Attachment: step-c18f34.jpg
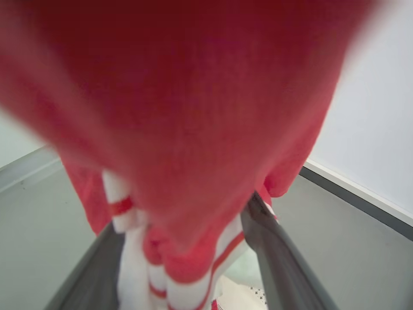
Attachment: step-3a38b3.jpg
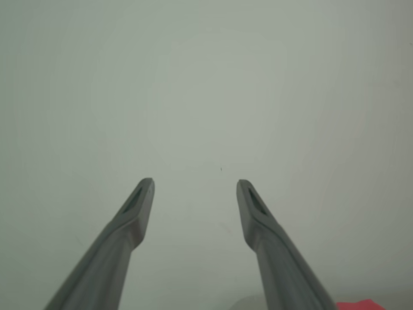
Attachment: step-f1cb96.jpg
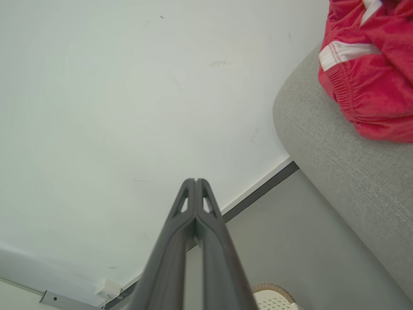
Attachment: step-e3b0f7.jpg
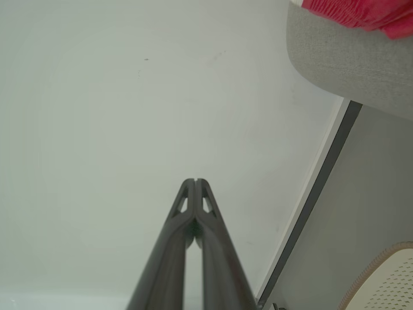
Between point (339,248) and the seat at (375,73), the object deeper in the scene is point (339,248).
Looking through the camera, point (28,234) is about 704 millimetres away.
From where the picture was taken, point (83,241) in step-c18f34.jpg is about 461 millimetres away.
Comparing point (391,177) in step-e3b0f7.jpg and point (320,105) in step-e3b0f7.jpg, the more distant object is point (320,105) in step-e3b0f7.jpg.
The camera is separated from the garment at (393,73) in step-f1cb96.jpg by 180 millimetres.
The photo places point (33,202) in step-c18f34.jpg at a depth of 556 millimetres.
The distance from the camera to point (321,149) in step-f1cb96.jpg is 291 millimetres.
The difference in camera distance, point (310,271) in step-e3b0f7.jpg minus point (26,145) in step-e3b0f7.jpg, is 159 millimetres.
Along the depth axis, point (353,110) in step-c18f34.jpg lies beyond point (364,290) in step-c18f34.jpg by 93 millimetres.
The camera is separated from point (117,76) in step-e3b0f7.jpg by 522 millimetres.
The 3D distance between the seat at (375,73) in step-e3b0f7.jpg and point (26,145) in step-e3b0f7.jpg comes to 771 millimetres.
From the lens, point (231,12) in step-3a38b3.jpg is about 547 millimetres away.
